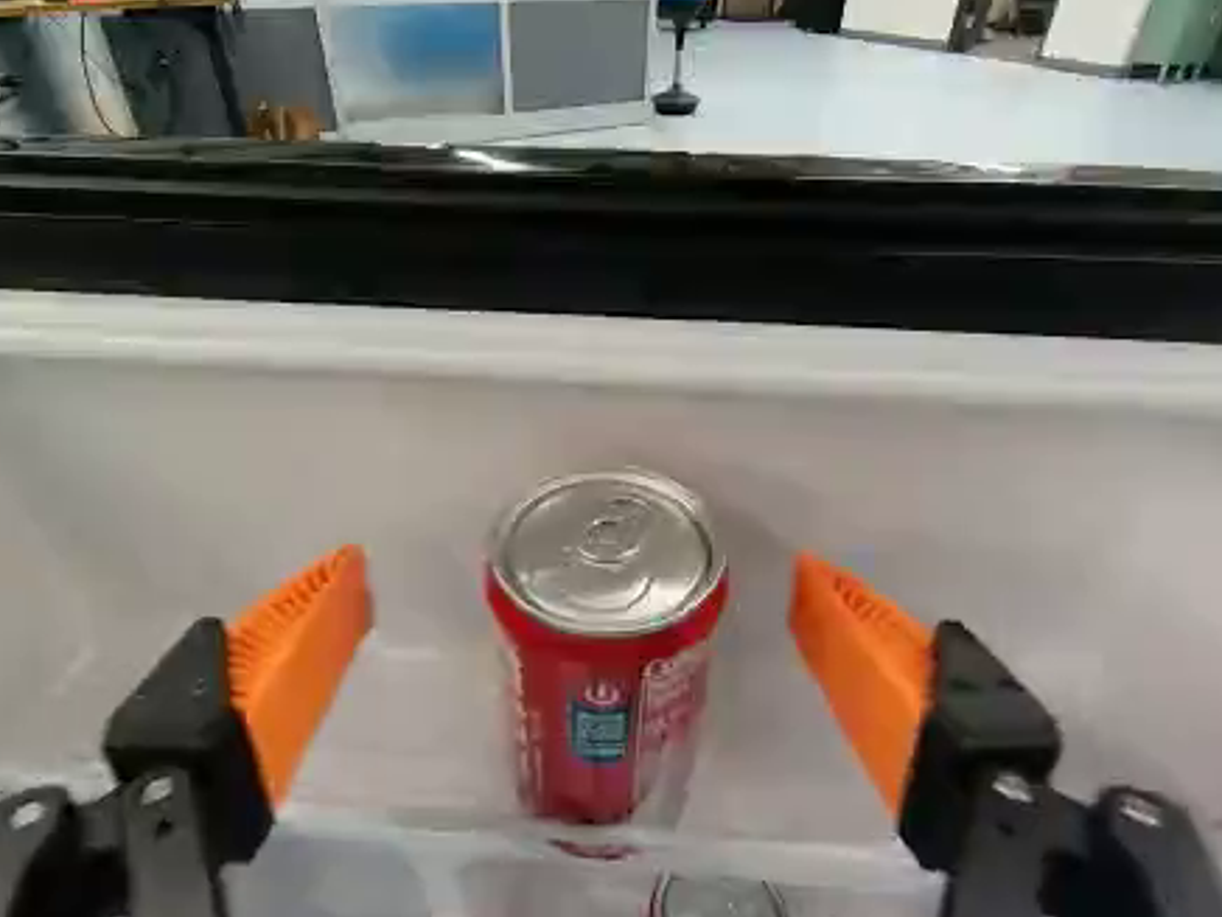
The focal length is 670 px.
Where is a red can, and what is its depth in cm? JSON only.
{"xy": [606, 576], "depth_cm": 14.9}
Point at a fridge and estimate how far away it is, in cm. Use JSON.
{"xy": [1125, 422], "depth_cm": 15.2}
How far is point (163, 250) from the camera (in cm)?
15.5
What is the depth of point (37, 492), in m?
0.206
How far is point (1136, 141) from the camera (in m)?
3.753
